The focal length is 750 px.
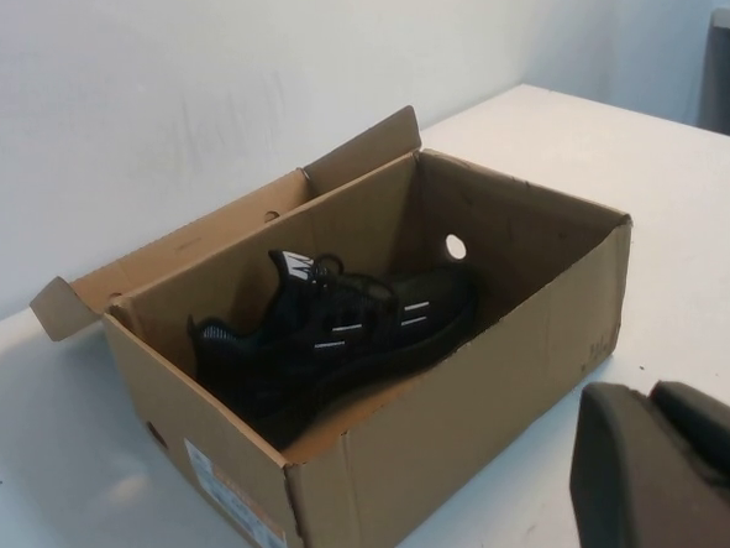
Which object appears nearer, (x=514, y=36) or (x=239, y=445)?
(x=239, y=445)

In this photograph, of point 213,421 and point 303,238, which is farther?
point 303,238

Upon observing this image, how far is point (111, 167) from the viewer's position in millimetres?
766

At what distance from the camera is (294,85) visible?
860mm

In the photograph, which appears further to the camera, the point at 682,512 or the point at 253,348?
the point at 253,348

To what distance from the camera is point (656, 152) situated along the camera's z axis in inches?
33.95

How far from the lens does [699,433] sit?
0.095 m

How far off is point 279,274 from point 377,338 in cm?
9.1

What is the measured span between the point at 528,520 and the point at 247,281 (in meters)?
0.266

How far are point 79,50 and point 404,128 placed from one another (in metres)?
0.308

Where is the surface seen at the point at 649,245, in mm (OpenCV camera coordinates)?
(267, -27, 715)

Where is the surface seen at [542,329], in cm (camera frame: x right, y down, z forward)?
(11.7, 3.7, 49.7)

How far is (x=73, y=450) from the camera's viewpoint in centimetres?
57.8

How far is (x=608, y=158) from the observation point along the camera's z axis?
2.838 ft

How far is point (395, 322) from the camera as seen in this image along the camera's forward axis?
1.927 ft

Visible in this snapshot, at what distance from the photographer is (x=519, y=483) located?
0.507 m

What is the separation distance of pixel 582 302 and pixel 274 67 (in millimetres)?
470
